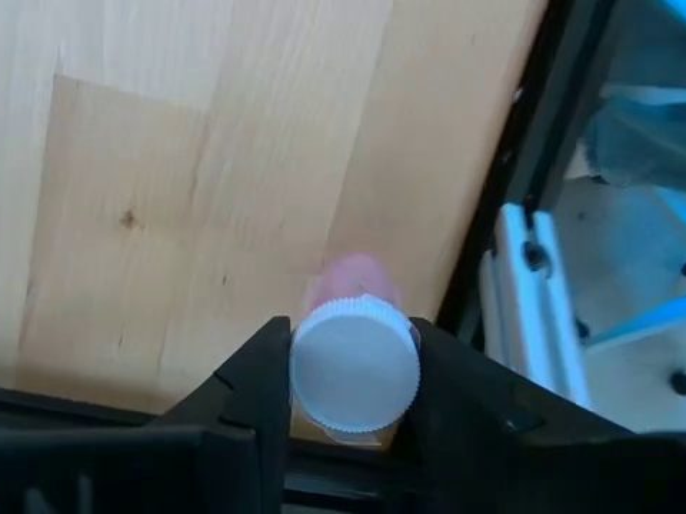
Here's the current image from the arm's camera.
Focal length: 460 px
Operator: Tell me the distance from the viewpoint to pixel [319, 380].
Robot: approximately 9.1 centimeters
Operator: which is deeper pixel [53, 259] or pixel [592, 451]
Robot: pixel [53, 259]
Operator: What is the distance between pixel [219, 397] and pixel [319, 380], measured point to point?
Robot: approximately 2.9 centimeters
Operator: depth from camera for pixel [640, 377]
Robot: approximately 125.8 centimeters
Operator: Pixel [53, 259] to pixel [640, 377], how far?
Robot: approximately 144.6 centimeters
